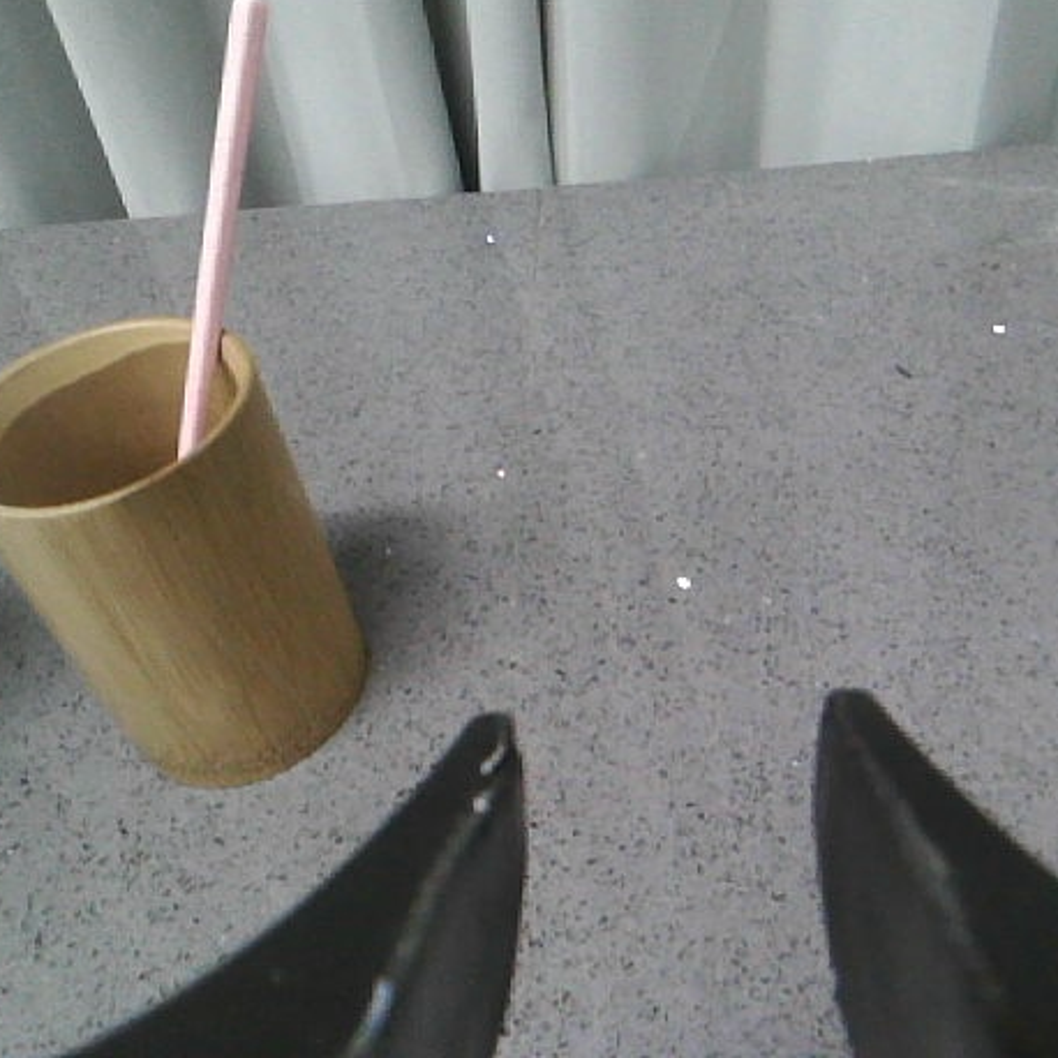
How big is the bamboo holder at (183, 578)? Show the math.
Real size: about 14.4 cm
Edge pixels: (50, 347), (323, 739)
Size in pixels = sqrt((323 - 50)^2 + (739 - 347)^2) = 478 px
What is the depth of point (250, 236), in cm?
61.5
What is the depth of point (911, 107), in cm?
63.2
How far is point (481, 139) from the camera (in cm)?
62.6
